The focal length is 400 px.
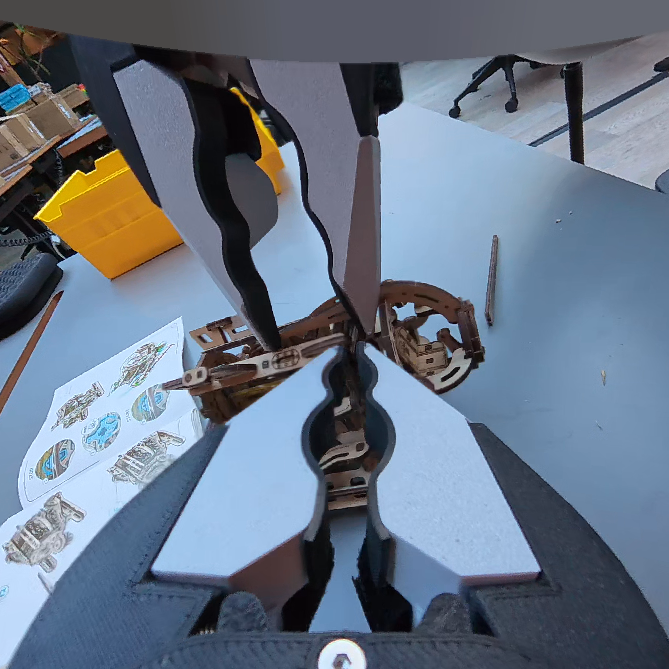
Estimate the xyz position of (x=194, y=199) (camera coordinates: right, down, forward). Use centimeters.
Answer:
(-4.7, -4.4, 14.8)

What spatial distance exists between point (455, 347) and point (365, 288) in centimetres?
4.9

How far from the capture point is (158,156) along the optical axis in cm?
14.7

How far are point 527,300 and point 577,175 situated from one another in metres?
0.150

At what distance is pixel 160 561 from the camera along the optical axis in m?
0.064

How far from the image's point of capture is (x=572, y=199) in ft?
1.010

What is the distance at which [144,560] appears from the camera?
0.210 feet

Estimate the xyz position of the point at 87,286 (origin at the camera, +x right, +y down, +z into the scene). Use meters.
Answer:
(-0.349, -0.060, 0.604)

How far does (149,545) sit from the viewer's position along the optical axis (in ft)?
0.217

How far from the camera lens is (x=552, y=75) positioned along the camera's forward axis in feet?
8.191

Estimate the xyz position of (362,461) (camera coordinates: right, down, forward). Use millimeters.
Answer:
(12, 57, 170)

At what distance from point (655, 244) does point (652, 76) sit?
8.175 feet

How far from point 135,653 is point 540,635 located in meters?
0.056

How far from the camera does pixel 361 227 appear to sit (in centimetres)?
13.4

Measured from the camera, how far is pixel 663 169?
4.838 feet

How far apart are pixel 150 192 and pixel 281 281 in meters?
0.239

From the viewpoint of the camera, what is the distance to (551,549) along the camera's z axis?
0.202 feet
